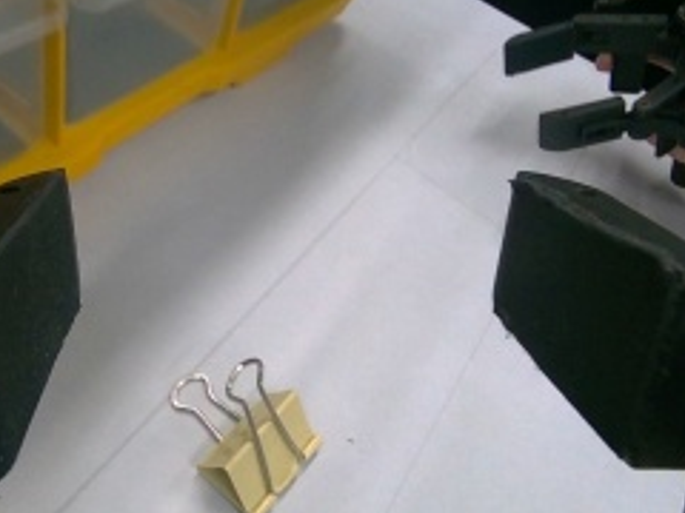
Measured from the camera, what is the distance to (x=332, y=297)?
0.966 feet

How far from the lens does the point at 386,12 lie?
0.481 m

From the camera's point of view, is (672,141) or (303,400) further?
(672,141)

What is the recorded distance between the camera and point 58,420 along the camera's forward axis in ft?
0.689

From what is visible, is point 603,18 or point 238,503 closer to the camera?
point 238,503

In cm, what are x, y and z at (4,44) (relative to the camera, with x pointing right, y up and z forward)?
(-10.8, 6.8, 18.4)

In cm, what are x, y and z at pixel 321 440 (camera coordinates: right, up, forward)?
(-0.9, -7.3, 24.4)

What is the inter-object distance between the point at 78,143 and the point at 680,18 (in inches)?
12.85

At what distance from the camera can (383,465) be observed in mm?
252

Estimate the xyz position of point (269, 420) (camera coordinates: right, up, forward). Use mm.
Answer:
(-27, -60, 223)

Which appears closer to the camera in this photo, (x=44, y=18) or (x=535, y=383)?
(x=44, y=18)

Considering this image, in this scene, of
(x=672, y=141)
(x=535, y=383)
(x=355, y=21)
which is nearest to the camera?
(x=535, y=383)

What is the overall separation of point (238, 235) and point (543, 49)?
23.5 centimetres

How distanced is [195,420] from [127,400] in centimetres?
2.7

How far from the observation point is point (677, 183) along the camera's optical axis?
0.438 meters

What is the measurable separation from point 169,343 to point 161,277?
0.107 feet

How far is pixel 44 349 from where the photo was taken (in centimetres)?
9.1

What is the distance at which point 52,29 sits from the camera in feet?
0.654

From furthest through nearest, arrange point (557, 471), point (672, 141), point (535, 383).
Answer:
point (672, 141)
point (535, 383)
point (557, 471)

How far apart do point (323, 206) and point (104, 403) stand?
0.514ft

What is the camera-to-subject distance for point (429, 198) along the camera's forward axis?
366mm

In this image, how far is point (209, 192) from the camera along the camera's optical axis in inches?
11.98

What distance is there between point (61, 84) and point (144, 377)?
12.1 cm
